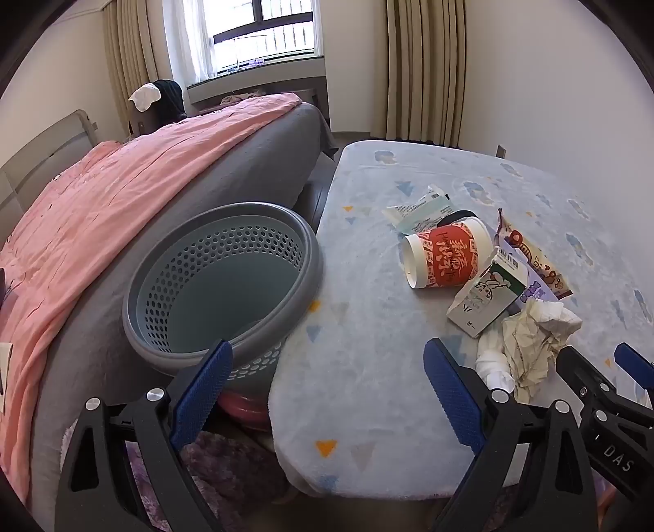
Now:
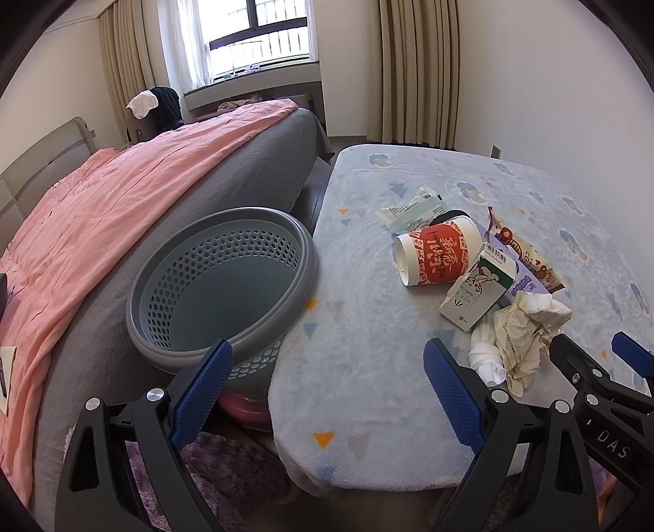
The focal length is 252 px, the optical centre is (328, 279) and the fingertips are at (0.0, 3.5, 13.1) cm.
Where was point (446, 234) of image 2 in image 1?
[456, 236]
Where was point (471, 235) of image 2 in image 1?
[481, 237]
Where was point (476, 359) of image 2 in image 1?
[484, 367]
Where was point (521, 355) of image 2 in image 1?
[529, 364]
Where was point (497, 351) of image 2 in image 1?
[505, 359]
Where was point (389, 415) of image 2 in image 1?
[394, 424]
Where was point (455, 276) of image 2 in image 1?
[463, 280]
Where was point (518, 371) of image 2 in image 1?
[525, 379]
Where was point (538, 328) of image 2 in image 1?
[547, 336]
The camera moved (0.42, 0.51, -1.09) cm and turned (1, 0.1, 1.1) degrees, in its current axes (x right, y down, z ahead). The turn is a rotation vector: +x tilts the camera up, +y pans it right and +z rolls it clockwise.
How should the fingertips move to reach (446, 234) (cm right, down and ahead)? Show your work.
Same point in image 1: (456, 236)
Lens distortion: too large to triangulate
Estimated depth ≈ 22.3 cm
Right of the camera ≈ 11.4 cm
Down from the camera ≈ -4.4 cm
Offset = (right, down, depth) - fingertips = (11.4, -4.4, 22.3) - (0.0, 3.5, 13.1) = (11.4, -7.9, 9.2) cm
If I closed now, would that point be between the fingertips? no
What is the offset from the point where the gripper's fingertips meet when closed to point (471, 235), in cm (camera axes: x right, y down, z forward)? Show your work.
Same point in image 1: (481, 237)
Lens distortion: too large to triangulate
Estimated depth ≈ 21.5 cm
Right of the camera ≈ 13.9 cm
Down from the camera ≈ -4.3 cm
Offset = (right, down, depth) - fingertips = (13.9, -4.3, 21.5) - (0.0, 3.5, 13.1) = (13.9, -7.8, 8.4) cm
If I closed now, would that point be between the fingertips? no
